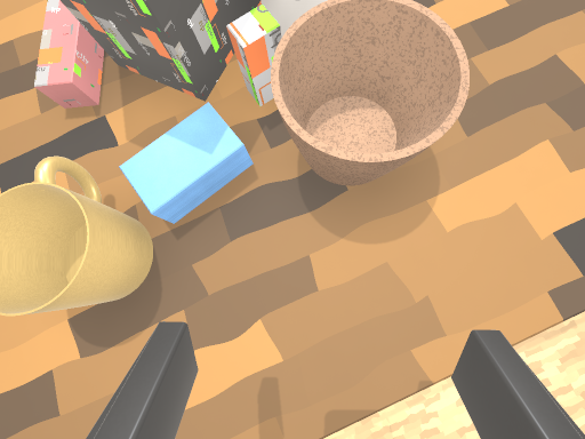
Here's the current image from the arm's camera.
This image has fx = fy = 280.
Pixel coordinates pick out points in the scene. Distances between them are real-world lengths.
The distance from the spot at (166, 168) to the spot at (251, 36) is 104 millimetres.
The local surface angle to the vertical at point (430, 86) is 10°.
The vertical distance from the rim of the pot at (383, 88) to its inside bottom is 70 millimetres.
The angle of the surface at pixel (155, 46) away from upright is 0°.
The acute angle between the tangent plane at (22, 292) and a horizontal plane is 88°.
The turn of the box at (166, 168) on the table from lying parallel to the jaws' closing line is 40°.
